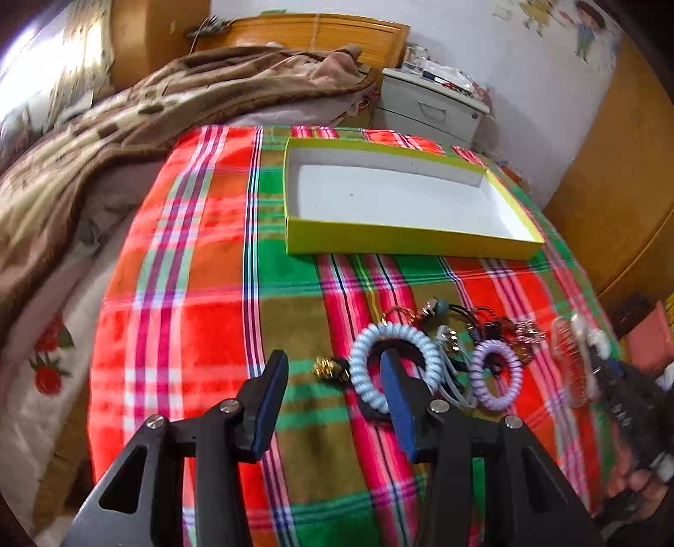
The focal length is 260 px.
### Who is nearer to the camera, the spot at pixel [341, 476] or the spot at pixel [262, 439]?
spot at pixel [262, 439]

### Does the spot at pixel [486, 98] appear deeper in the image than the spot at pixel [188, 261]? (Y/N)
Y

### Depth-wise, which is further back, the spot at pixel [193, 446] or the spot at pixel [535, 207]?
spot at pixel [535, 207]

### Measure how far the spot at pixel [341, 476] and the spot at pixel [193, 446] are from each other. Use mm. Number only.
84

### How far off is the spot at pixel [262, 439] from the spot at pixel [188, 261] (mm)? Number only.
150

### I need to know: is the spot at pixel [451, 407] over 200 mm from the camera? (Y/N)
N

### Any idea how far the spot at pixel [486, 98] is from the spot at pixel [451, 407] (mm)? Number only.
1458

